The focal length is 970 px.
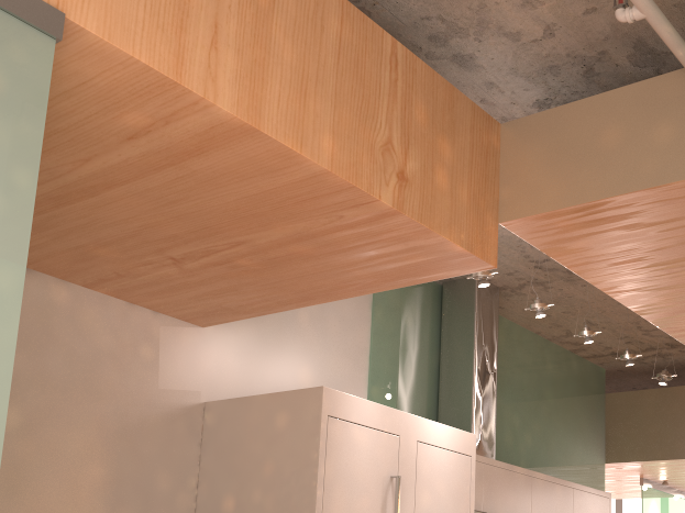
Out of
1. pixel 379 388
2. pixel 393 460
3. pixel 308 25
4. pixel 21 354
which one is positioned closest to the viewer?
pixel 308 25

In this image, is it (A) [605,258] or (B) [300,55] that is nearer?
(B) [300,55]

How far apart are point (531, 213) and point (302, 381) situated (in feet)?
6.14

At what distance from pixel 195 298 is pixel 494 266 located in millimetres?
1307

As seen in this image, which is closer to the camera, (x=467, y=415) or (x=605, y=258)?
(x=605, y=258)

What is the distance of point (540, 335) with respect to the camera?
7015 mm

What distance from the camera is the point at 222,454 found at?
426 centimetres

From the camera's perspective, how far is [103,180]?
3.06 m

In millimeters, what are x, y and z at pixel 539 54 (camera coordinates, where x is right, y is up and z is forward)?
(723, 731, 3683)

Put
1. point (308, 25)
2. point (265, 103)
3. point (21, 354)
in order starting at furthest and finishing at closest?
1. point (21, 354)
2. point (308, 25)
3. point (265, 103)

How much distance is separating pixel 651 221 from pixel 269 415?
1.76m

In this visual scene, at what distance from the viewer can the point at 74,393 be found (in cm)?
391

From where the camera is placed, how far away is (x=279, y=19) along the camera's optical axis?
2845 millimetres

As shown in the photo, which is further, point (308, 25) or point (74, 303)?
point (74, 303)

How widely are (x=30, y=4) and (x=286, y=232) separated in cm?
134

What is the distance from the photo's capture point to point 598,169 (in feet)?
11.2

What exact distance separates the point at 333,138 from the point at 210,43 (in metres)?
0.49

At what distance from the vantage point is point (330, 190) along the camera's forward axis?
302 centimetres

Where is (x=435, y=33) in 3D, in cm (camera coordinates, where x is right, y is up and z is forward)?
(34, 78, 361)

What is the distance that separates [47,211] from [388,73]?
1.21m

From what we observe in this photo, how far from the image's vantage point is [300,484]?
154 inches

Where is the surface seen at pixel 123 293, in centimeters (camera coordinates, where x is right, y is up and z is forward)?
(-91, -16, 412)

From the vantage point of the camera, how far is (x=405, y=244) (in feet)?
11.1
